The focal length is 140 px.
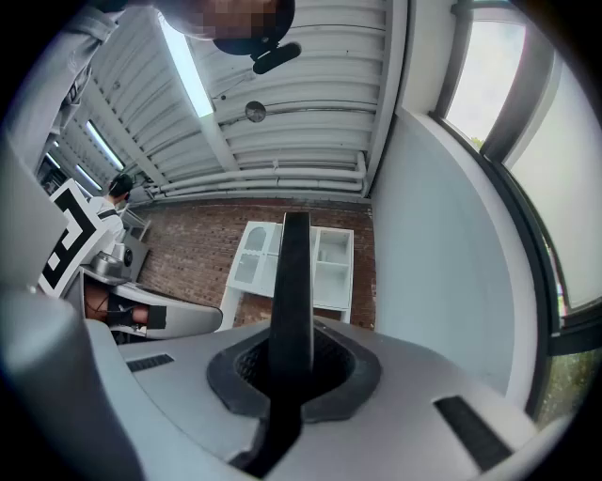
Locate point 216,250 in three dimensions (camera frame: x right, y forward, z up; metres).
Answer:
(-1.043, 1.604, -0.095)

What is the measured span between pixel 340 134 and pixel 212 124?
1446 mm

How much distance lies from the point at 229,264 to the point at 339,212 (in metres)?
1.41

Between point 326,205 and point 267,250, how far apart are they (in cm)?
97.1

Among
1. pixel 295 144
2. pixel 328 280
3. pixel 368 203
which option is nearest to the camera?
pixel 328 280

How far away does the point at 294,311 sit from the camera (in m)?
0.06

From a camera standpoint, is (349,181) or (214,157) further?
(214,157)

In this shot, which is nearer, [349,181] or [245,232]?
[245,232]

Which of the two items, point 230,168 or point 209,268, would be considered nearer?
point 209,268

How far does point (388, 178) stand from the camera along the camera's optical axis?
114.6 cm

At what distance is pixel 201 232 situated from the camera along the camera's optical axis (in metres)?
1.77

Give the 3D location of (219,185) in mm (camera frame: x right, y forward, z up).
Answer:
(-1147, 1759, 805)

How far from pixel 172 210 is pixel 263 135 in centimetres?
223.8

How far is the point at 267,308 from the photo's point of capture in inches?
49.08

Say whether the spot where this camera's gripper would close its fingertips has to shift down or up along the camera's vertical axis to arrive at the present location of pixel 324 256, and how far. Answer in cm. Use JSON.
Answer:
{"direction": "down", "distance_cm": 6.4}

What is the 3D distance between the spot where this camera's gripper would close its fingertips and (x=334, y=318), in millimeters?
1239

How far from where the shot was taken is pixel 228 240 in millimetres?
1648

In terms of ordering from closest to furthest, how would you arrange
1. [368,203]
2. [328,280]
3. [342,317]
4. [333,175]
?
[342,317], [328,280], [333,175], [368,203]

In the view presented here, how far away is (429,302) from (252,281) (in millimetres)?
1137

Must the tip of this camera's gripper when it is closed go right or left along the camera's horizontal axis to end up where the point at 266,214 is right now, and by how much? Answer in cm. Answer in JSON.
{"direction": "left", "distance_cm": 43.2}

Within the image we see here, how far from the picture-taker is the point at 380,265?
3.943 feet

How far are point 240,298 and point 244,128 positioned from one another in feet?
6.31

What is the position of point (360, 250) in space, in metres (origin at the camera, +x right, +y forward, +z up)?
(0.613, 1.403, -0.079)

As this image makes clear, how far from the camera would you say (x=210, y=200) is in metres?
2.06

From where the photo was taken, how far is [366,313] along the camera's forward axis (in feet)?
3.70

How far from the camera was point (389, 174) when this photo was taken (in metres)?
1.12

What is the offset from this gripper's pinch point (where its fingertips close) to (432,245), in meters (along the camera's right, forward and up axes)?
(0.666, 0.461, 0.038)
